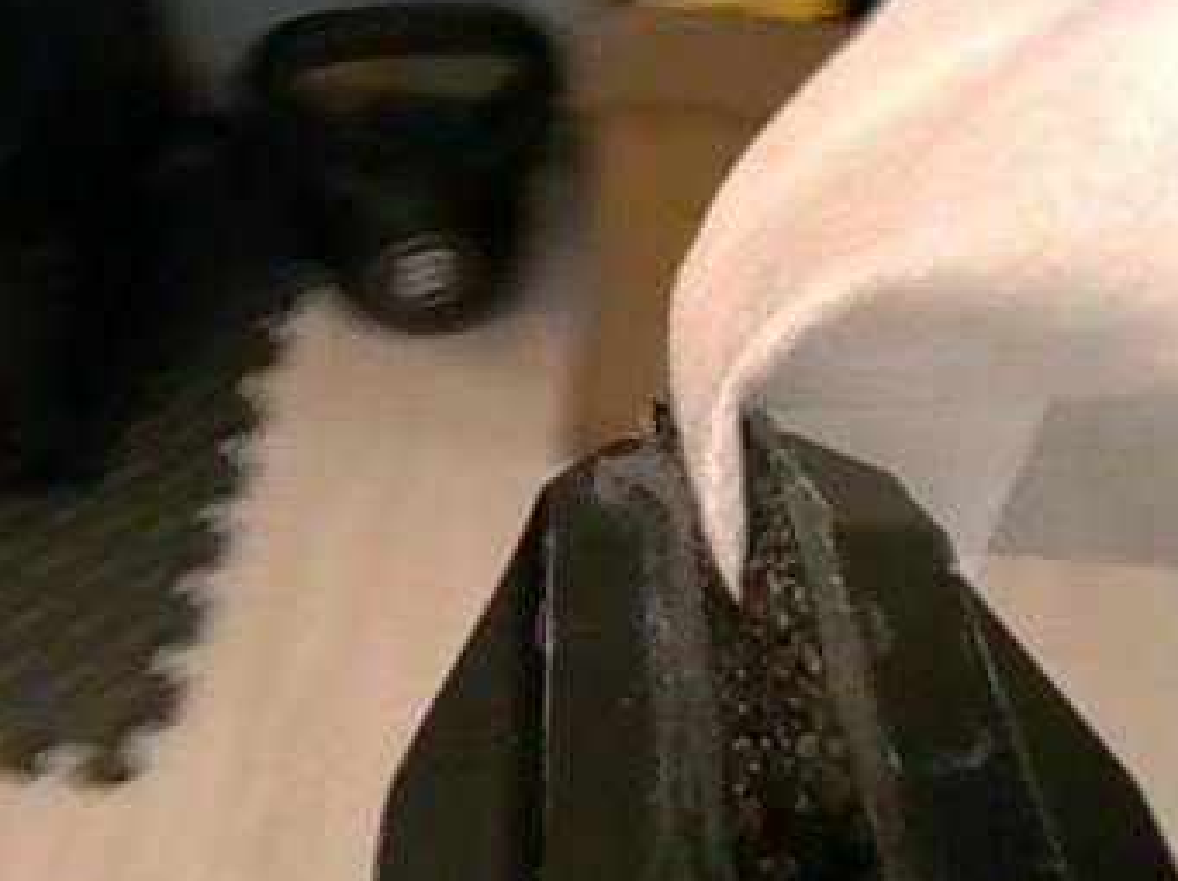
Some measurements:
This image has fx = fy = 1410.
<question>If the goal is to get the white tissue farther from the photo's vertical midline, should I tap its right or left side? Return JSON.</question>
<answer>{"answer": "left"}</answer>
<question>If the round black kettlebell were nudged away from the picture's centre line, which way would it travel, left or right? Return JSON.</question>
<answer>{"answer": "left"}</answer>
<question>Suppose the image is cut in two down the middle and only the right piece is saved. Is the white tissue in the saved piece? Return JSON.</question>
<answer>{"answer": "yes"}</answer>
<question>If both were the same real size, which would look bigger in the photo: the round black kettlebell or the white tissue? Return JSON.</question>
<answer>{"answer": "the white tissue"}</answer>
